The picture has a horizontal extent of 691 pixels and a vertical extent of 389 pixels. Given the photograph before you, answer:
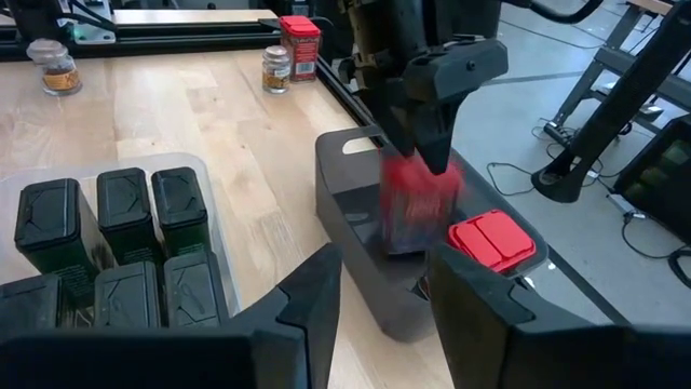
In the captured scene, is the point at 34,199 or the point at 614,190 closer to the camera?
the point at 34,199

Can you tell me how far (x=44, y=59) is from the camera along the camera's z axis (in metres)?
0.410

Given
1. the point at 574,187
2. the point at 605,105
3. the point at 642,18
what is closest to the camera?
the point at 605,105

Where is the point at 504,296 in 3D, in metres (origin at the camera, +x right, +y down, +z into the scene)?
(0.032, 0.020, 0.069)

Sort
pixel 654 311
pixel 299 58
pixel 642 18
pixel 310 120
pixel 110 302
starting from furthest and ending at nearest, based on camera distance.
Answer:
pixel 642 18, pixel 654 311, pixel 299 58, pixel 310 120, pixel 110 302

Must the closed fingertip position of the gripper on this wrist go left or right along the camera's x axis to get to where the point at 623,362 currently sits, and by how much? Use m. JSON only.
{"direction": "right", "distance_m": 0.019}

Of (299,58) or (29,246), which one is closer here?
(29,246)

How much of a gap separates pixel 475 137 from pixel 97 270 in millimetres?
2264

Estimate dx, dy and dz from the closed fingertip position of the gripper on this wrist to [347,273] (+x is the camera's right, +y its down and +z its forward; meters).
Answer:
(-0.010, 0.055, 0.219)

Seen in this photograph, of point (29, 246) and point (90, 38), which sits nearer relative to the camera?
point (29, 246)

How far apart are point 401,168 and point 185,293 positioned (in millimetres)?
183

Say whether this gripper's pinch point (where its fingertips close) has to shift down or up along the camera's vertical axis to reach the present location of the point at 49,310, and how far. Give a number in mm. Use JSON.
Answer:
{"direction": "down", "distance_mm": 42}

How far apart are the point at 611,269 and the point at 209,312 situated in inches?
76.11

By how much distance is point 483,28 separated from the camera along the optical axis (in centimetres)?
26.8

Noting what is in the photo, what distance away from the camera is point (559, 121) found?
2.449 metres

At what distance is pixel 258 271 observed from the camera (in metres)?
0.315

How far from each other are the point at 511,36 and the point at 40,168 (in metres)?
4.365

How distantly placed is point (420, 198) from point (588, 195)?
2.164 m

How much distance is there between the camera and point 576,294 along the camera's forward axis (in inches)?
57.31

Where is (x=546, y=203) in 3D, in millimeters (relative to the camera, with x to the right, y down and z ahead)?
(1081, 45, 1868)

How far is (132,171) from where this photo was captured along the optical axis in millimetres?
258

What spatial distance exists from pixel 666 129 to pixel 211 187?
90.02 inches

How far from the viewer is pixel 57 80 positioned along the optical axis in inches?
16.77

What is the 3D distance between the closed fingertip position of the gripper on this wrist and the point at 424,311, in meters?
0.148

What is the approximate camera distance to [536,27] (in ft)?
13.499

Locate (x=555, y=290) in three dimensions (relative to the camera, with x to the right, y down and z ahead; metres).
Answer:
(0.879, 0.398, 1.453)

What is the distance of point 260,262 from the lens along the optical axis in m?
0.322
